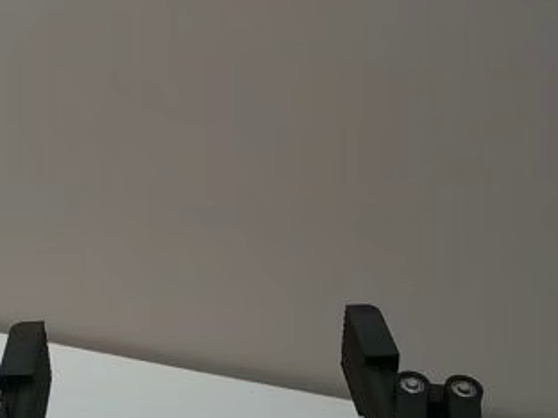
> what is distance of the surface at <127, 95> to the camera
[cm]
Estimated at 40.6 cm.
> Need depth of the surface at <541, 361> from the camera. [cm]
45.0 cm from the camera.
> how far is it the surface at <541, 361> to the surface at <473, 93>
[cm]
roughly 17.2 cm
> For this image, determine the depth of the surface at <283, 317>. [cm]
45.6 cm from the camera.
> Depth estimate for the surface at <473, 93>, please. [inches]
Approximately 15.3 in.
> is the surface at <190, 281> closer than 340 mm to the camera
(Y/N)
N
